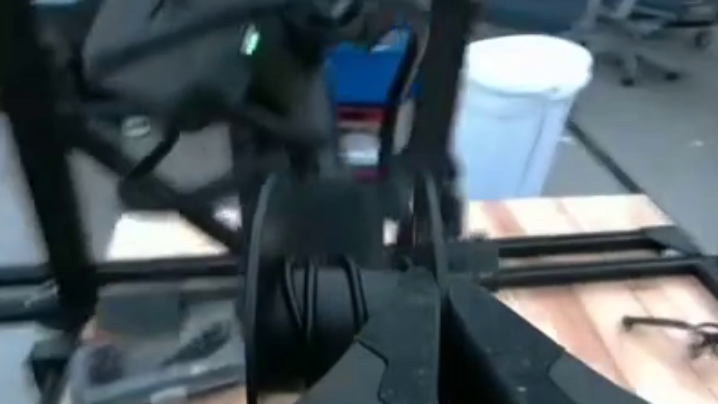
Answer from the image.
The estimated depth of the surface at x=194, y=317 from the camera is 60.7 cm.
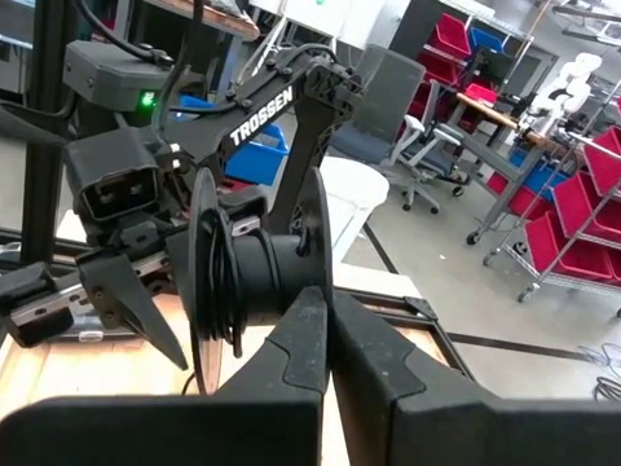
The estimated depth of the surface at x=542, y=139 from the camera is 321.1 cm.
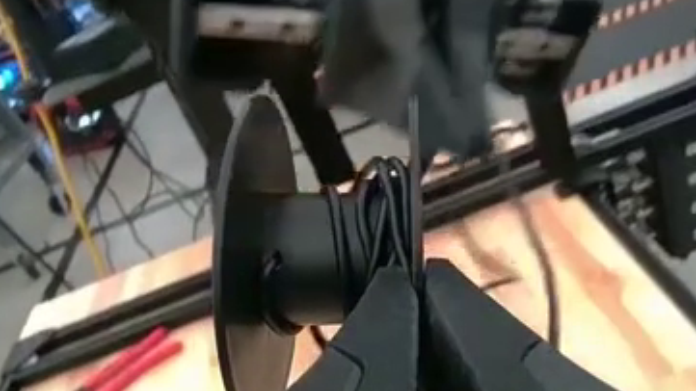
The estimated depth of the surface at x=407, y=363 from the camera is 6.8 cm.
